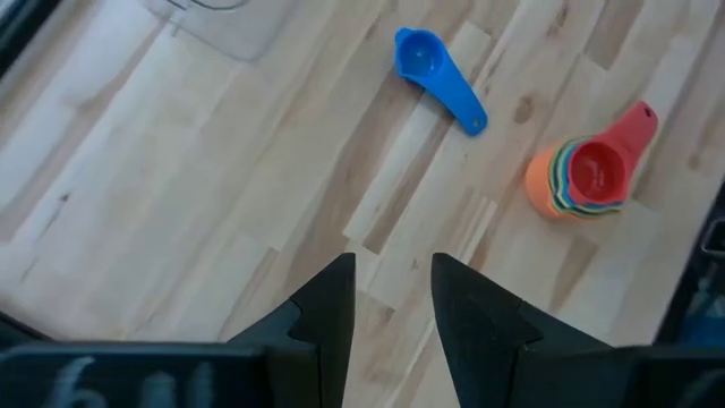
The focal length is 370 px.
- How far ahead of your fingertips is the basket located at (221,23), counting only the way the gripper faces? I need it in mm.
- 331 mm
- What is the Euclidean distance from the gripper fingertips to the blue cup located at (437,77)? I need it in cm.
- 32.0 cm
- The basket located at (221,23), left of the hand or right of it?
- Left
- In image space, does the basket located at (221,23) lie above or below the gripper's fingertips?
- Above
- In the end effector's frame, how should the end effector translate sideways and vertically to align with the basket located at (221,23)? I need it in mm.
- Left by 163 mm; up by 107 mm
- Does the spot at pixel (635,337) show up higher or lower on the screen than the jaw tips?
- Lower
